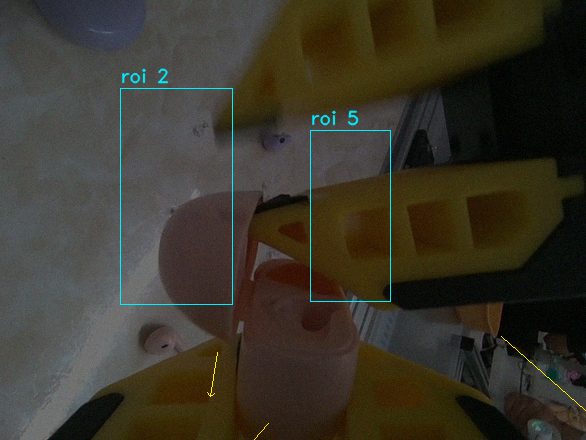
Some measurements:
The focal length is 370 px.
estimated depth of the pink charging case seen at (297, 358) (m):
0.054
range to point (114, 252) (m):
0.190
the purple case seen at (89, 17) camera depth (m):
0.159
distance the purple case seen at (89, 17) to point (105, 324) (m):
0.148
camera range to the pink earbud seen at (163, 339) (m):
0.205
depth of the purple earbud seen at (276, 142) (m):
0.278
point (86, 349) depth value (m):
0.180
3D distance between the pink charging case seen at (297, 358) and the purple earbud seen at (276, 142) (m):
0.238
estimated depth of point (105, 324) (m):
0.188
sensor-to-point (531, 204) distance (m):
0.065
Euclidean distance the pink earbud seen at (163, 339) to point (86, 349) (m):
0.040
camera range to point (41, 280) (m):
0.163
